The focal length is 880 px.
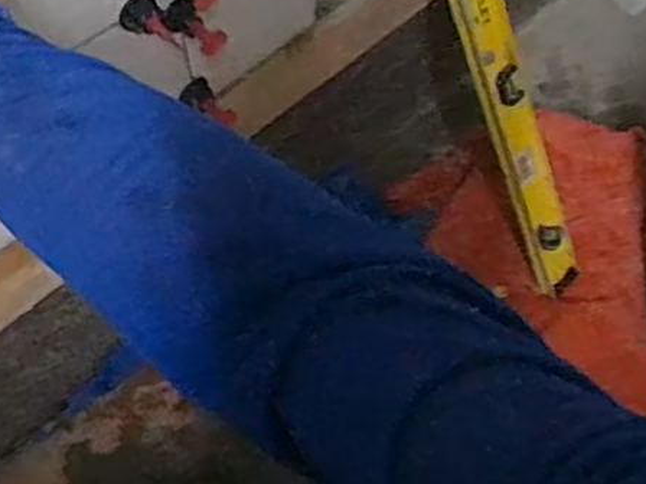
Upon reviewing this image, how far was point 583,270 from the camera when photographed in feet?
4.004

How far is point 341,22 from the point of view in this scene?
89.5 cm

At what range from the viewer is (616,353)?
1091 millimetres

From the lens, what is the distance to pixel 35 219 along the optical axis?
38.6 cm

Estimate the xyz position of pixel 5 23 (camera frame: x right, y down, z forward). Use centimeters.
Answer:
(-14.0, -9.6, 37.8)

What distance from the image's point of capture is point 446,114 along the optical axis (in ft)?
4.071

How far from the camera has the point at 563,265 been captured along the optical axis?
112.0 cm

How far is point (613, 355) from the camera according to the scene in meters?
1.094

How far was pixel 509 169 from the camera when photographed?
101.9cm

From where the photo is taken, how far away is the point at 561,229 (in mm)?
1086
